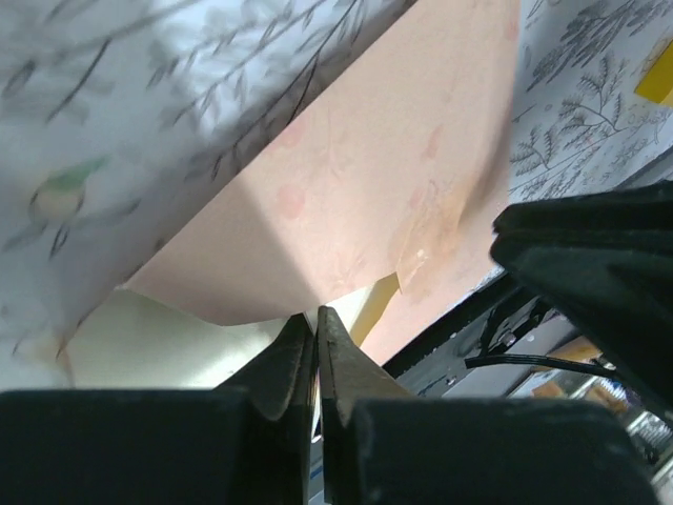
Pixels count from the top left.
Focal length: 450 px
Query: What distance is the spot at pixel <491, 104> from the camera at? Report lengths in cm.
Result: 13.6 centimeters
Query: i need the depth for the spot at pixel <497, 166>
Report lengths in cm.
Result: 16.6 centimeters
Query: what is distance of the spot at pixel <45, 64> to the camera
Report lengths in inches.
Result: 2.4 inches
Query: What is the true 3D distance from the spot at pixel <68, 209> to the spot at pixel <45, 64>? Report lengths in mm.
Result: 25 millimeters
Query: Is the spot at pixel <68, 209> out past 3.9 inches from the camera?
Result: No
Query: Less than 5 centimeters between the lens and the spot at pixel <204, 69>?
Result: No
